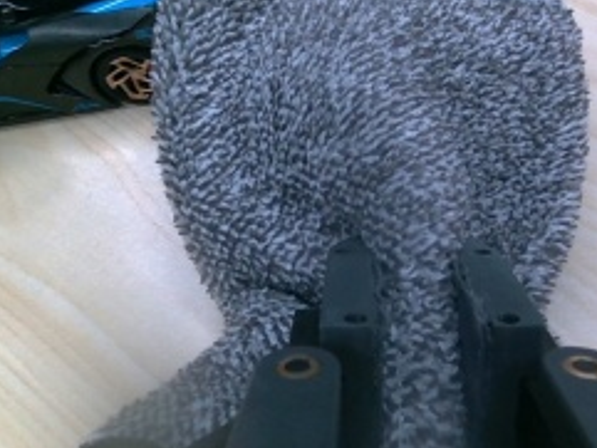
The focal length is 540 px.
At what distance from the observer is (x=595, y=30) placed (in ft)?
0.55

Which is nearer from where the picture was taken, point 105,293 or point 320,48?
point 320,48

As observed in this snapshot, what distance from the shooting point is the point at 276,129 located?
0.10 metres

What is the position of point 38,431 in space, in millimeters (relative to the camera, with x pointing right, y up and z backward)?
(-59, -48, -128)

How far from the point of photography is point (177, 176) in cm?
9.8

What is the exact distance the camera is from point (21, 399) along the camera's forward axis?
13.2cm

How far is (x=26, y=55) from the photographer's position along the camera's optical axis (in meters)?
0.15

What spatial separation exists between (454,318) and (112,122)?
125mm

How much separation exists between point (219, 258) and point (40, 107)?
10.1cm

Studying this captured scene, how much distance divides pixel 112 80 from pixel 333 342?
0.394ft

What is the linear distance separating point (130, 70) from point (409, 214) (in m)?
0.10

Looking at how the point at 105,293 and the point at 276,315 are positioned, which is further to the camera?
the point at 105,293

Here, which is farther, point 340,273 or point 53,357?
point 53,357

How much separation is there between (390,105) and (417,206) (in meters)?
0.02

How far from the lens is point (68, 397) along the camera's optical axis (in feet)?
0.43

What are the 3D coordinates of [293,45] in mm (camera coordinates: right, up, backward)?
(-1, 34, -105)

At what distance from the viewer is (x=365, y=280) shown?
0.08 meters

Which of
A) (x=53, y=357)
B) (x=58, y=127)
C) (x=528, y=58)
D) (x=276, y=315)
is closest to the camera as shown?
(x=276, y=315)

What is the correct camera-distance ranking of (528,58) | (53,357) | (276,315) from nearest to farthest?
1. (276,315)
2. (528,58)
3. (53,357)

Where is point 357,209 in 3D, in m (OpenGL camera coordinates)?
(0.011, 0.003, -0.098)

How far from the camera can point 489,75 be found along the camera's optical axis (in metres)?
0.11

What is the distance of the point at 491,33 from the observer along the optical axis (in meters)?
0.11

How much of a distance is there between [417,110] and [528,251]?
0.04 metres
